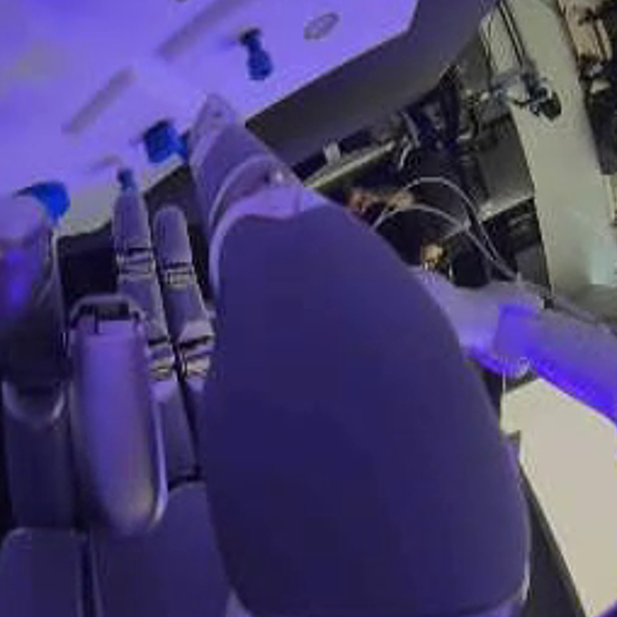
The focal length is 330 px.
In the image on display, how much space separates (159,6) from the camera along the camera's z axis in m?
0.098

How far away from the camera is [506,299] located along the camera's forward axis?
466 millimetres

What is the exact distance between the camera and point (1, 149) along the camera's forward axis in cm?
10.4

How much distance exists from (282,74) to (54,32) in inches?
6.63

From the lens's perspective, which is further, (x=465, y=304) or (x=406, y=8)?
(x=465, y=304)

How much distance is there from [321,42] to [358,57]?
84 millimetres

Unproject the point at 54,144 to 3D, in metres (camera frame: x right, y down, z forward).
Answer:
(-0.140, -0.073, 0.135)

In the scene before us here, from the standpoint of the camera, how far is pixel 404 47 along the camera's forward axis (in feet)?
0.960

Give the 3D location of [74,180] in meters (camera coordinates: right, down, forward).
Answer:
(-0.168, -0.073, 0.188)

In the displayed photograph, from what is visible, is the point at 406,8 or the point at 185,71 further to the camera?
the point at 406,8

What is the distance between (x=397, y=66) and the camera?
347 millimetres

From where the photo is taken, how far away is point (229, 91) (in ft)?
0.646

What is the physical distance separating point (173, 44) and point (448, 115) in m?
0.648

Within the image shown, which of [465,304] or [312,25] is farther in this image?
[465,304]

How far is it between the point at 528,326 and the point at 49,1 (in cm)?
58.3

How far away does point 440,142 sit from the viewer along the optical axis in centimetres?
64.9

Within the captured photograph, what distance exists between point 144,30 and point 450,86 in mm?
649

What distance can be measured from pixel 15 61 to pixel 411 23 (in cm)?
29.1

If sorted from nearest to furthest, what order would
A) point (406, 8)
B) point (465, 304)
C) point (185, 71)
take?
point (185, 71) → point (406, 8) → point (465, 304)

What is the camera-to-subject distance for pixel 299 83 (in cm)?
25.4

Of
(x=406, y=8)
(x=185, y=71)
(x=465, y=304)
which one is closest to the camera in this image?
(x=185, y=71)

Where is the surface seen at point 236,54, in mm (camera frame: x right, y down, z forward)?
(-37, -114, 158)

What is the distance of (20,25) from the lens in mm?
62
